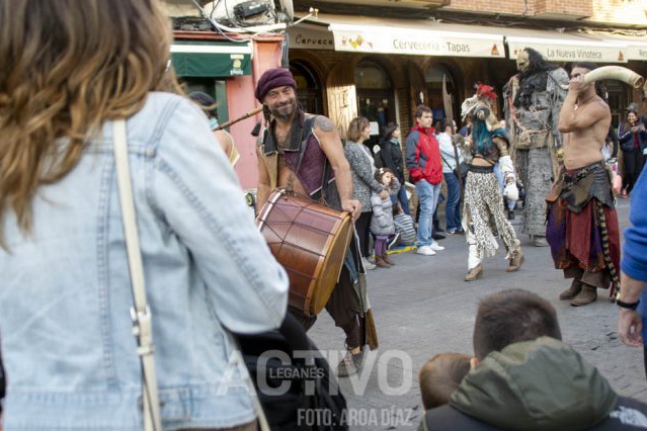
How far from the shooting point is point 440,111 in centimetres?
1509

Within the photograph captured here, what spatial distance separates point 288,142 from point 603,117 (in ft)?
9.50

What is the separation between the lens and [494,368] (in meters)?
1.56

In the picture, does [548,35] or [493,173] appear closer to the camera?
[493,173]

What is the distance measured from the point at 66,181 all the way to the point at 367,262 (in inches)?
298

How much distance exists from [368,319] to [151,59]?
312 centimetres

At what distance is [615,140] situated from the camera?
11.7 meters

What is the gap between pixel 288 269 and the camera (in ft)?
10.8

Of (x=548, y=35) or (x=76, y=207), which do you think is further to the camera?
(x=548, y=35)

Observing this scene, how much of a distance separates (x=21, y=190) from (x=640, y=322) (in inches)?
82.6

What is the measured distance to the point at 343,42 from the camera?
34.1 feet

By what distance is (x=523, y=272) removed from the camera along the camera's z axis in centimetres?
712

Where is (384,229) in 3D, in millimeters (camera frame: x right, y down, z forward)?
(778, 175, 8427)

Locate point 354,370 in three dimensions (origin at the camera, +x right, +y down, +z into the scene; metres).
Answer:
(0.20, 1.01, 4.28)

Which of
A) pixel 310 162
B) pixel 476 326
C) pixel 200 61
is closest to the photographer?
pixel 476 326

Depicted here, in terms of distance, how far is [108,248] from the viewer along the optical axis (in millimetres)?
1226

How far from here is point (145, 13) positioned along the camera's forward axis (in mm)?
1317

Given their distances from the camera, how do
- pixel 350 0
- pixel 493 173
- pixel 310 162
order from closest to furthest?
pixel 310 162, pixel 493 173, pixel 350 0

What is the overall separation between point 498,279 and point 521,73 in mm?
2490

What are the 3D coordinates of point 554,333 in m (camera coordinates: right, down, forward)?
(0.68, 0.35, 1.96)

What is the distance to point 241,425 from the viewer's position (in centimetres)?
134

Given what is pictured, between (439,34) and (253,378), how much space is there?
11.2 metres

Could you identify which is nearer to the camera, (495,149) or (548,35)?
(495,149)
